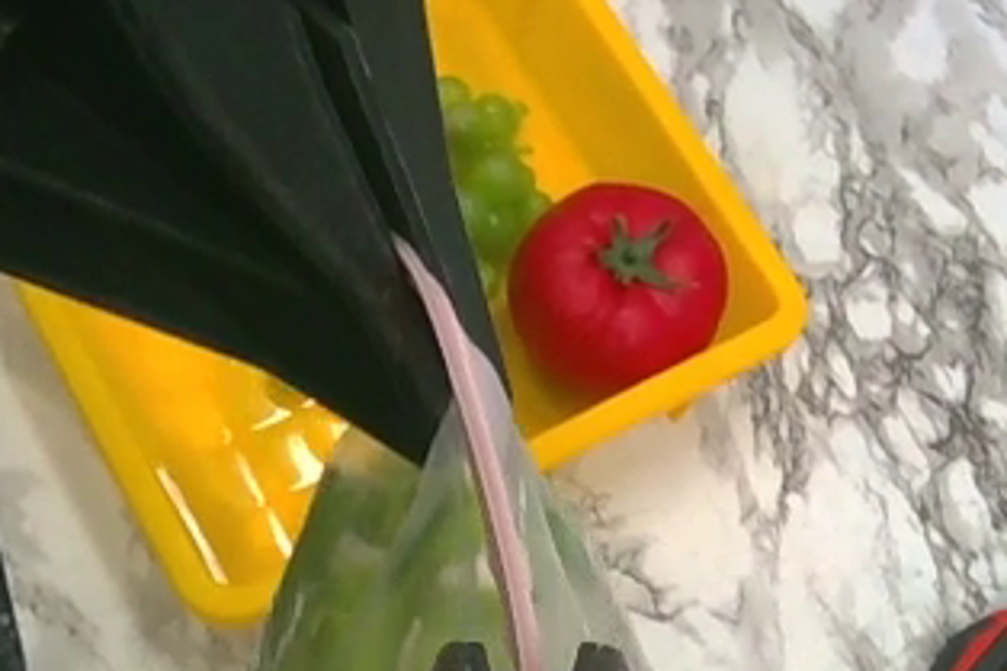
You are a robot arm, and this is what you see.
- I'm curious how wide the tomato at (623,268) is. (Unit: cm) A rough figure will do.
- 8 cm.
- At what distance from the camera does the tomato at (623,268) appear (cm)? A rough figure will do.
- 45 cm.
